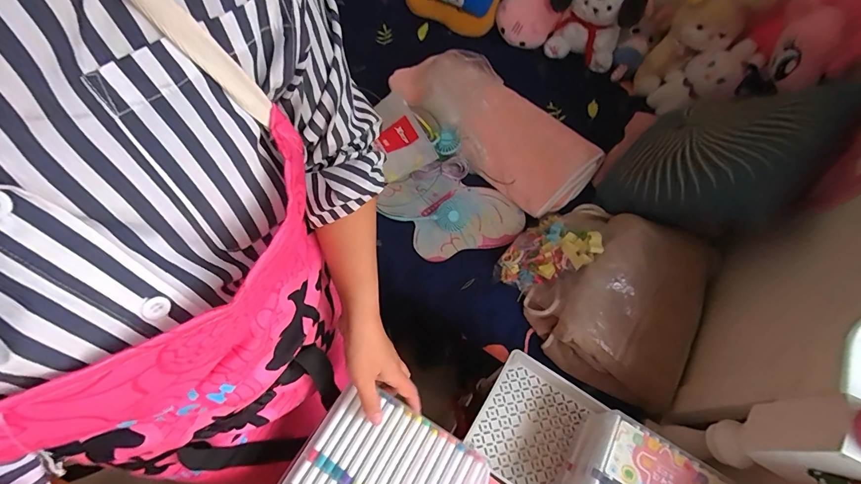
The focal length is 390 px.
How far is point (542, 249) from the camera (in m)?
0.834
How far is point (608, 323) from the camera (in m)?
0.771
